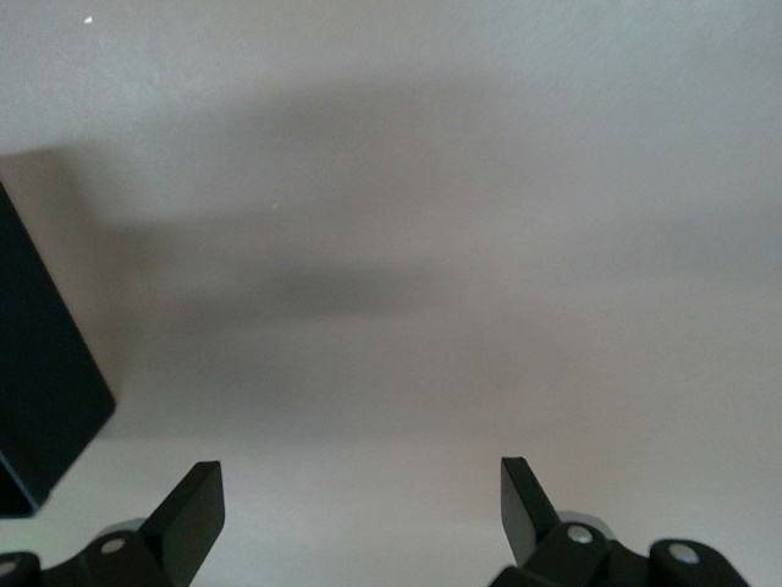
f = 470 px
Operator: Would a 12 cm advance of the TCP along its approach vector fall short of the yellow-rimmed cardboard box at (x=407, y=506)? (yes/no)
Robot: Can't see any yellow-rimmed cardboard box.
Operator: is the box at (x=38, y=379) left of the jaws
(yes/no)
Robot: Yes.
